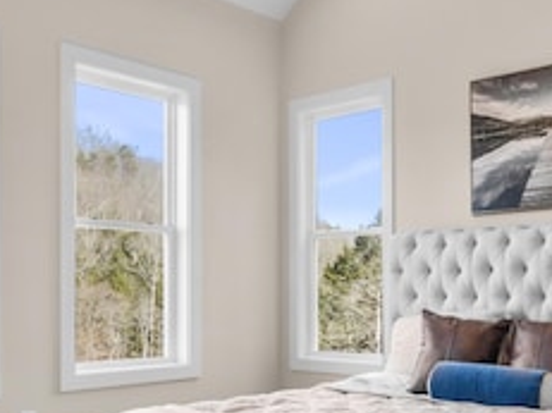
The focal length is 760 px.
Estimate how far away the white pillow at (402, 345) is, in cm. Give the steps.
Edge pixels: (416, 313), (406, 387)
Actual size ~ 38.8 cm
Size in the image = sqrt((416 - 406)**2 + (387 - 313)**2) = 75 px
Distance from the camera = focal length * actual size / size in the image = 760 * 38.8 / 75 = 393.2 cm
